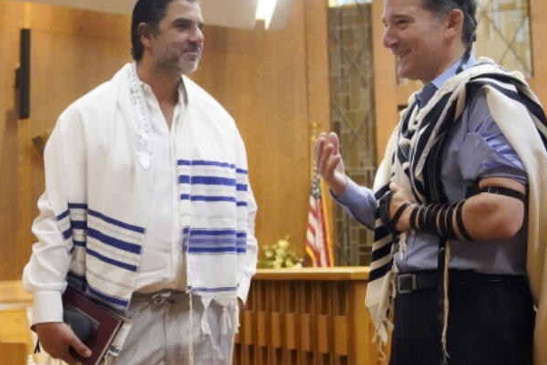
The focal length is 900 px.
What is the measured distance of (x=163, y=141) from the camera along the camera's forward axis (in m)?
2.23

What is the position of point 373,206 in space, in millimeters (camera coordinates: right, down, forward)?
(238, 58, 2194)

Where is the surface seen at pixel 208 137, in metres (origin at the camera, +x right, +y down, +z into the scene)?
(-0.17, -0.12, 2.29)

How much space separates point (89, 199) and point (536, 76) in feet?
22.7

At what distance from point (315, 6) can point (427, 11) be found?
6740 millimetres

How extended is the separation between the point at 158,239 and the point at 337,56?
22.2ft

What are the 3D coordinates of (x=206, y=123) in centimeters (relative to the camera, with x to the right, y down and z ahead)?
(-17, -15, 233)

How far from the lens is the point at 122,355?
2044 mm

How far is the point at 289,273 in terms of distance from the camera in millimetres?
3508

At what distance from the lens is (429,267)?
6.22ft

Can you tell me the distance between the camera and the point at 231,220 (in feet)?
7.34

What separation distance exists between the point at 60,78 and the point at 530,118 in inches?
244

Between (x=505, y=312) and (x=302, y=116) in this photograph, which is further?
(x=302, y=116)

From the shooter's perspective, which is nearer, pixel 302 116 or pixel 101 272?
pixel 101 272

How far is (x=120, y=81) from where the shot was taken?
2281mm

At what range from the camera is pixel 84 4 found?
7307 mm

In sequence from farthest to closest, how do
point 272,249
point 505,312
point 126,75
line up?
point 272,249, point 126,75, point 505,312

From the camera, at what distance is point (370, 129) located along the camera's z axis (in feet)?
28.3

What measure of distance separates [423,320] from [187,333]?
1.84ft

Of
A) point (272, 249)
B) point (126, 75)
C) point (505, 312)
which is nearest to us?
point (505, 312)

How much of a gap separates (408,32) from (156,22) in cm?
64

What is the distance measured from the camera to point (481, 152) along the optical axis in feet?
6.01
